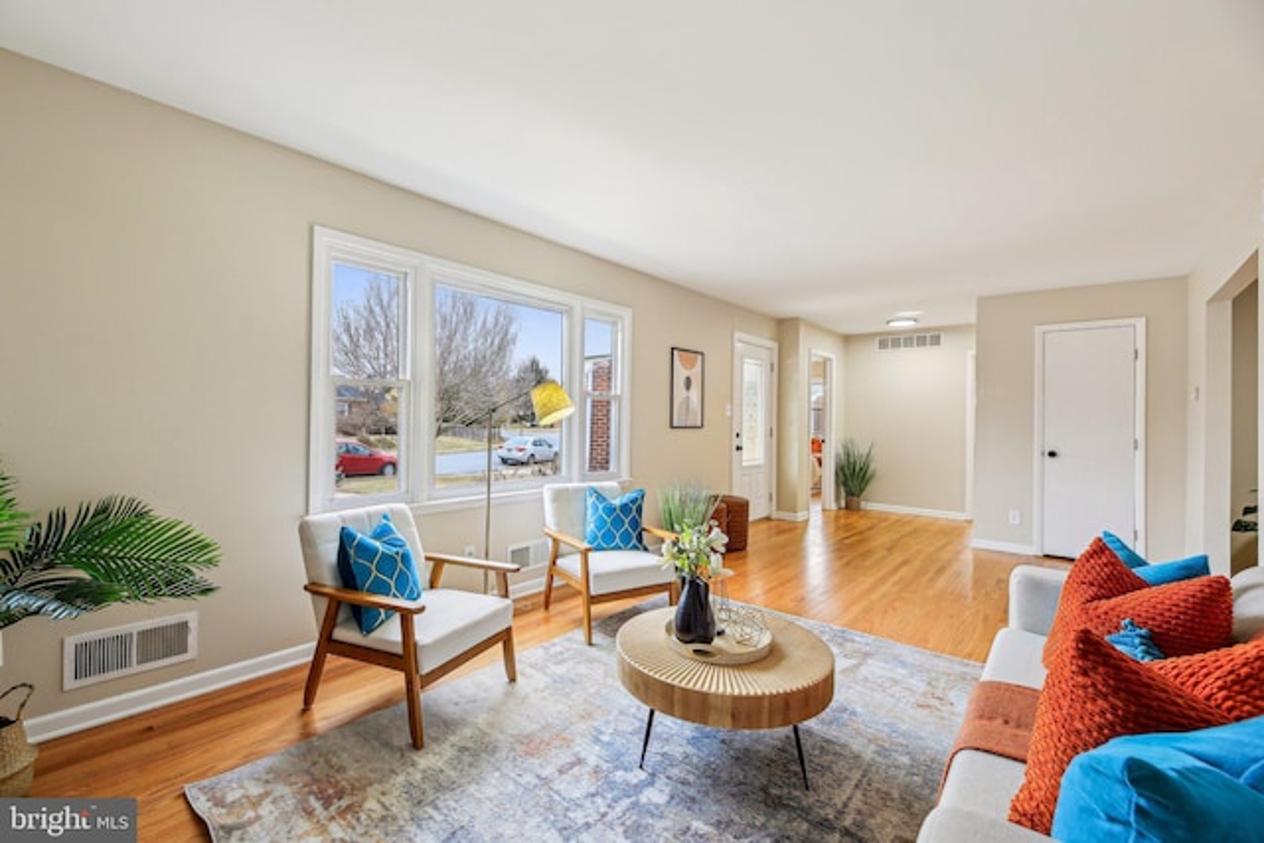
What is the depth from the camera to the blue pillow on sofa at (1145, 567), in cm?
177.1
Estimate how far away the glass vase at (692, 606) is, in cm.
210.7
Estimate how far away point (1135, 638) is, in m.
1.43
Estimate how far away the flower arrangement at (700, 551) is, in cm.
213.3
